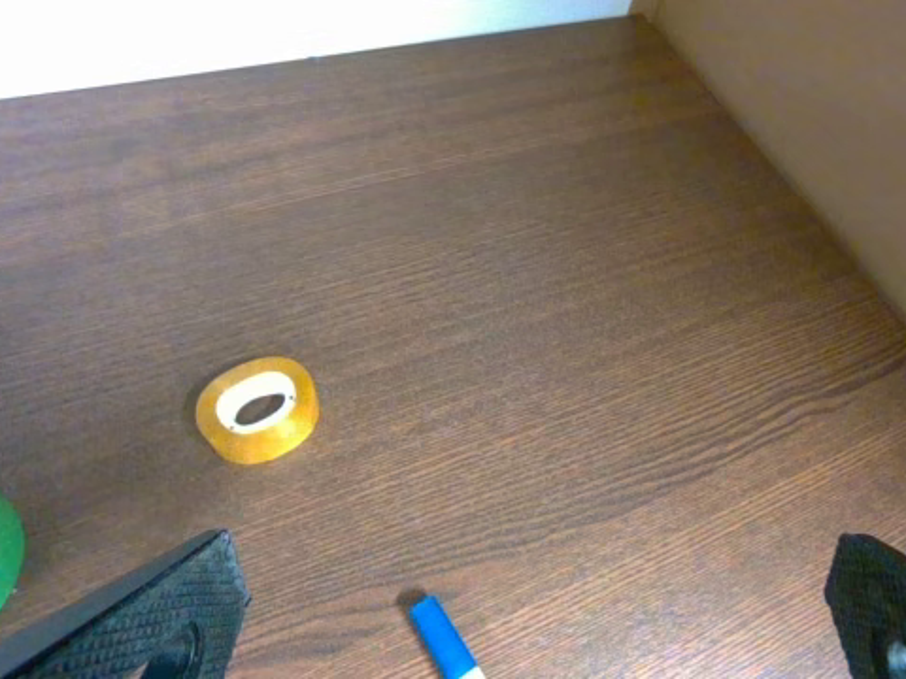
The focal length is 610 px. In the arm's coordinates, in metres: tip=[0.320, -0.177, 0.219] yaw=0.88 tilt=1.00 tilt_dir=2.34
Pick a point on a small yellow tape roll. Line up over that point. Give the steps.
Small yellow tape roll: at (253, 442)
Going straight down, the gripper lands at: (454, 669)
Error right in the picture ≈ -0.112 m
Error up in the picture ≈ 0.099 m
Picture right, in the arm's axes = (cos(yaw), sin(yaw)) = (cos(0.88), sin(0.88)) = (0.637, 0.771)
Picture up, in the arm's axes = (-sin(yaw), cos(yaw)) = (-0.771, 0.637)
Move = error right · picture right + error up · picture up = -0.112 · (0.637, 0.771) + 0.099 · (-0.771, 0.637) = (-0.148, -0.023) m
New position = tip + move = (0.320, -0.177) + (-0.148, -0.023) = (0.172, -0.200) m
Distance to move = √((-0.148)² + (-0.023)²) = 0.150 m
Lined up to begin with (within 0.02 m)? 0.150 ≥ 0.02, so no
